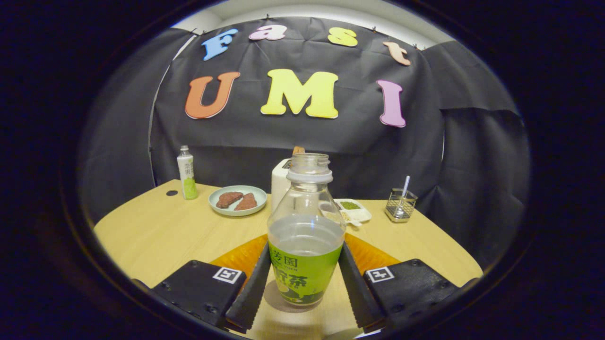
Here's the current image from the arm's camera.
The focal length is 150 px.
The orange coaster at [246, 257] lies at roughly 9cm from the camera.
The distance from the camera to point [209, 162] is 58cm.
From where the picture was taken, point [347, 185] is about 66cm away.
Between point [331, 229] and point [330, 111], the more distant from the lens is point [330, 111].
